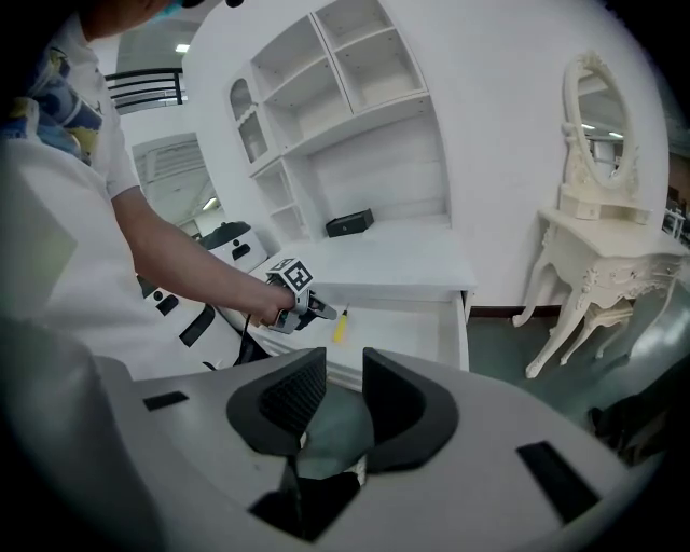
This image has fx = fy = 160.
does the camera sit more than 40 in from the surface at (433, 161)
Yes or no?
no
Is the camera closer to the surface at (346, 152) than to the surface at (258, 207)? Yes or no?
yes
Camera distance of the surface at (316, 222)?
36 in
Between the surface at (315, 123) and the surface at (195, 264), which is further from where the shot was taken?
the surface at (315, 123)
